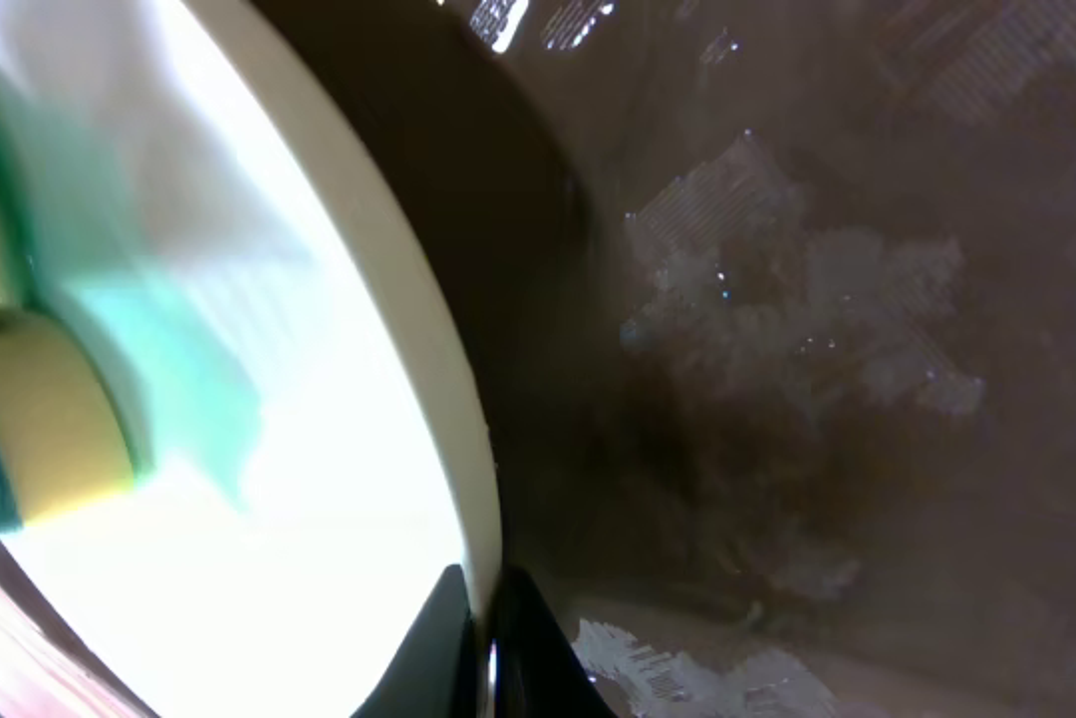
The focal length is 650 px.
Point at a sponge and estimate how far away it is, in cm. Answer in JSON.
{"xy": [28, 375], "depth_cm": 13.3}
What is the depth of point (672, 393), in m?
0.08
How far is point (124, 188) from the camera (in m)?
0.11
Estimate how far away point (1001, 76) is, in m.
0.05
